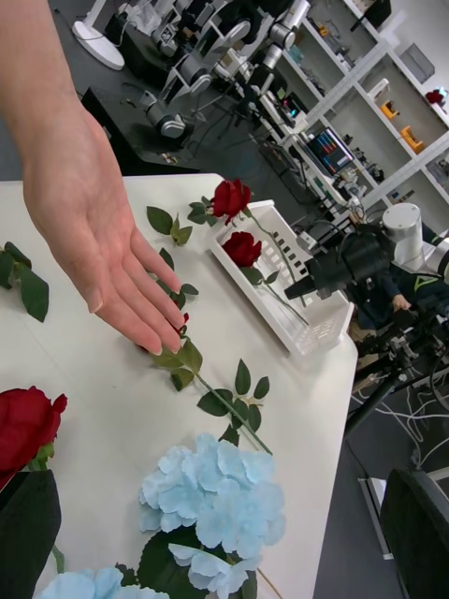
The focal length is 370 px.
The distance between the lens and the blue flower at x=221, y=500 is 0.4 m.
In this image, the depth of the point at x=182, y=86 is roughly 2.2 m.
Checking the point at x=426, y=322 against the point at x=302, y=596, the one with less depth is the point at x=302, y=596.
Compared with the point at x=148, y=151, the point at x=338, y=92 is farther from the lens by 3.2 m.
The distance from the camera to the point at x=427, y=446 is 3.2 m.
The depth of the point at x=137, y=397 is 0.5 m.
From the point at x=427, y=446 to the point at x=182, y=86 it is 3.4 m.
